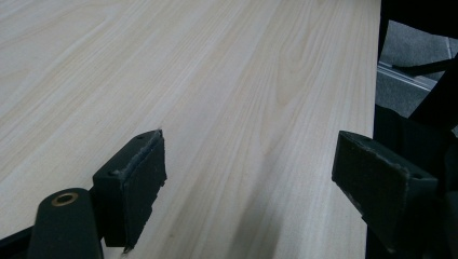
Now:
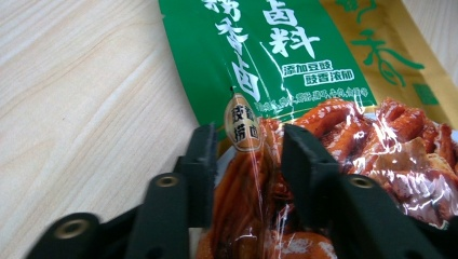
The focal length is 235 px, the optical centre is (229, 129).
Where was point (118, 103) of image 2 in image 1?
[77, 49]
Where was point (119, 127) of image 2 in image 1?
[78, 62]
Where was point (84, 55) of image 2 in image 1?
[51, 22]
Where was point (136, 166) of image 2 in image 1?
[90, 82]
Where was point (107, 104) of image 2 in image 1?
[69, 49]
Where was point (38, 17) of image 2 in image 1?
out of view
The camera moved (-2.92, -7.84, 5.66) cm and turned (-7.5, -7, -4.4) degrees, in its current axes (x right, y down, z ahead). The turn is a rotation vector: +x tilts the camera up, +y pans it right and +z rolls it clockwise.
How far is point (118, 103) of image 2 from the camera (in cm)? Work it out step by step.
In image 1: (77, 49)
Lens distortion: small
Without the rotation = (77, 49) rotated by (7.5, 7, 4.4) degrees = (115, 9)
Disparity in y = 9 - 103 = -94 px
Pixels from centre = 9 - 129 = -120 px
Depth = (focal length × move down - pixels from centre × move ahead) / disparity = (235 × (-7.84) - (-120) × 5.66) / (-94) = (-1842.4 - (-679.2)) / (-94) = -1163.2 / (-94) = 12.4 cm
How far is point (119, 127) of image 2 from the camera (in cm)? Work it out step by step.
In image 1: (78, 62)
Lens distortion: small
Without the rotation = (78, 62) rotated by (7.5, 7, 4.4) degrees = (116, 23)
Disparity in y = 23 - 127 = -104 px
Pixels from centre = 23 - 129 = -106 px
Depth = (focal length × move down - pixels from centre × move ahead) / disparity = (235 × (-7.84) - (-106) × 5.66) / (-104) = (-1842.4 - (-599.96)) / (-104) = -1242.44 / (-104) = 11.9 cm
